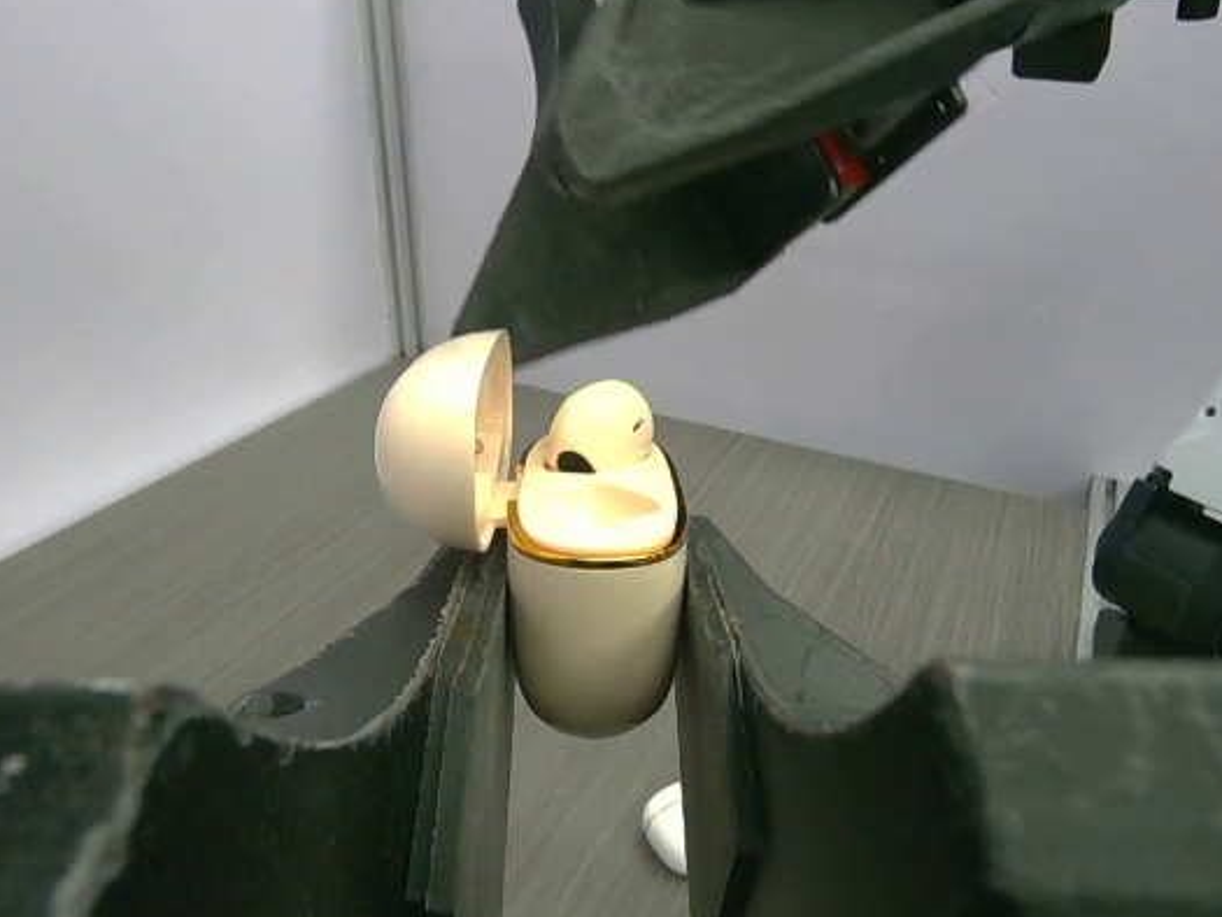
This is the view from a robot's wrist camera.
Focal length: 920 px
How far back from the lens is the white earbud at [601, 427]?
about 12.6 centimetres

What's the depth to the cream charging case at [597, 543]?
about 11.0 centimetres

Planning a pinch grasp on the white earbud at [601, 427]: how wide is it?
about 1.4 centimetres

